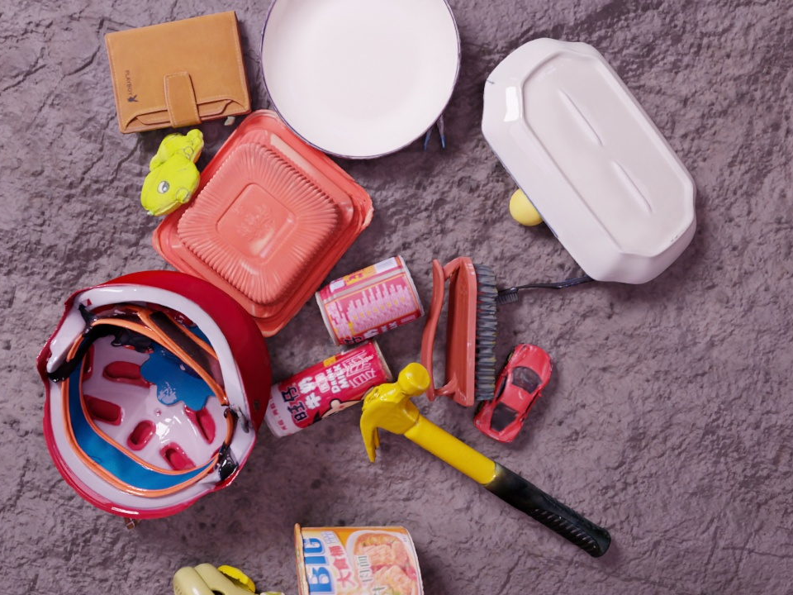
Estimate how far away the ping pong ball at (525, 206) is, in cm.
76.0
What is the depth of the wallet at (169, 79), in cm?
74.6
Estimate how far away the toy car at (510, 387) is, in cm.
78.1
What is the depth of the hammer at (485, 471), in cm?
76.5
